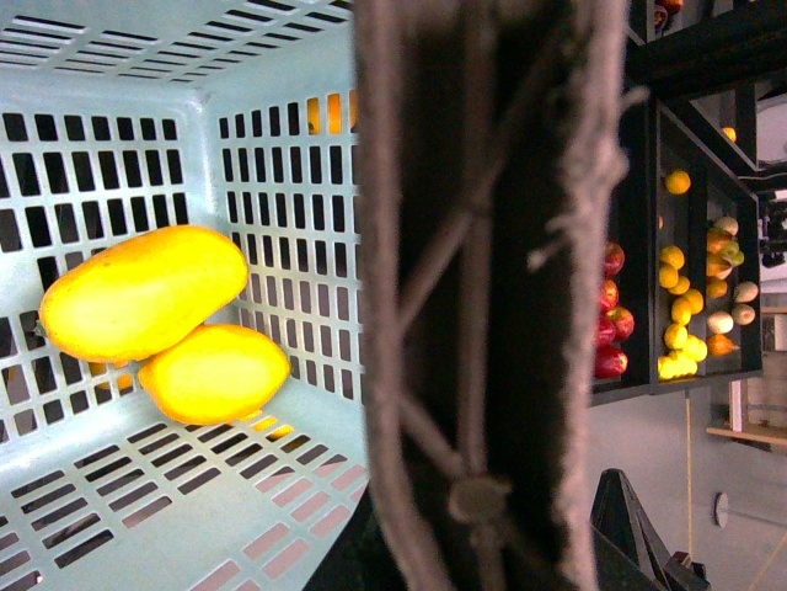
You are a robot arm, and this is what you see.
Input: Suppose another picture is butted against this photo's left edge. Is the mango @ (x=135, y=298) nearer that shared border than the opposite edge?
Output: yes
Input: To reach the mango @ (x=135, y=298) from the image centre, should the gripper move away from or towards the image's left edge?
Output: towards
Input: Which side, left or right, should the arm veer to avoid clipping the basket @ (x=154, y=113)?
Output: right
Input: If this photo were rotated 180 degrees, which side would the basket @ (x=154, y=113) be on, left or right?
Output: right
